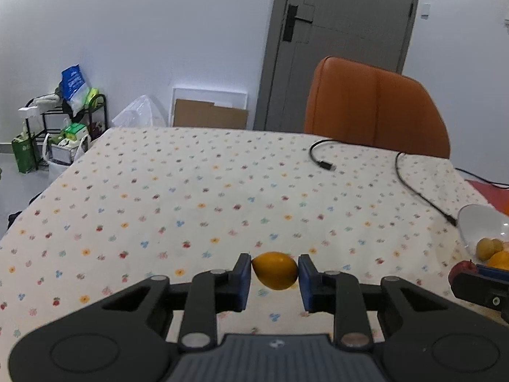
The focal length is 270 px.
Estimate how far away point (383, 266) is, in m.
0.23
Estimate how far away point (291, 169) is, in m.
0.36
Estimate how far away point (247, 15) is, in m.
1.25
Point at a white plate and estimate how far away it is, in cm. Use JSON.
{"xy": [478, 222], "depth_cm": 28.4}
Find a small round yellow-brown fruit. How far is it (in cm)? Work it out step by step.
Pixel: (275, 269)
Edge pixels: (266, 252), (286, 288)
Size in the image = sqrt((286 - 266)**2 + (288 - 252)**2) = 41 px
Real size ~ 2.2 cm
Depth = focal length * real size / size in the image = 270 * 2.2 / 41 = 14.5 cm
